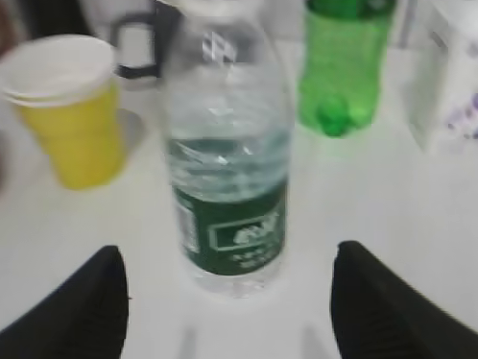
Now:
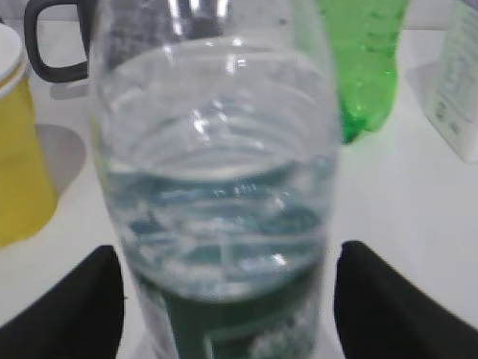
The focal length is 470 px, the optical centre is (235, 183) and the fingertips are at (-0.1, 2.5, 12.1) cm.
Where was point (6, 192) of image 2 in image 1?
[93, 151]
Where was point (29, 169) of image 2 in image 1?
[109, 137]
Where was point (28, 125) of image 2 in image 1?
[111, 108]
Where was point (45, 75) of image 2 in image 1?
[122, 73]
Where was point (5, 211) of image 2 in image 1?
[91, 164]
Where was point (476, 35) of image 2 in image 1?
[435, 63]
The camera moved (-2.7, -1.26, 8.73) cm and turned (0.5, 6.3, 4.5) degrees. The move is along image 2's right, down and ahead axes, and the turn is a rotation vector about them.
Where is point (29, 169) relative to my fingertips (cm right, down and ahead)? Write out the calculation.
Same point in image 1: (109, 137)
Lens distortion: small, but the point shifts too little to triangulate reliably
Depth ≈ 19.5 cm
Right of the camera = (x - centre x) * depth / focal length = (29 - 235) * 19.5 / 470 = -8.5 cm
Down from the camera = (y - centre y) * depth / focal length = (169 - 183) * 19.5 / 470 = -0.6 cm
From the fingertips = (right, down, depth) - fingertips = (-8.5, -0.6, 19.5) - (-0.1, 2.5, 12.1) = (-8.4, -3.1, 7.4) cm
Between the fingers? no
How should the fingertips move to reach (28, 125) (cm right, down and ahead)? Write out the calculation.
Same point in image 1: (111, 108)
Lens distortion: small
Without the rotation = (111, 108) rotated by (-0.5, -6.3, -4.5) degrees = (48, 122)
Shift in x = 48 - 28 = 20 px
Pixels from centre = 48 - 235 = -187 px
Depth = (focal length * move right - pixels from centre * move ahead) / shift = (470 * (-2.7) - (-187) * 8.73) / 20 = (-1269 - (-1632.51)) / 20 = 363.51 / 20 = 18.2 cm
Right of the camera = (x - centre x) * depth / focal length = (28 - 235) * 18.2 / 470 = -8.0 cm
Down from the camera = (y - centre y) * depth / focal length = (125 - 183) * 18.2 / 470 = -2.2 cm
From the fingertips = (right, down, depth) - fingertips = (-8.0, -2.2, 18.2) - (-0.1, 2.5, 12.1) = (-7.9, -4.7, 6.1) cm
Between the fingers? no
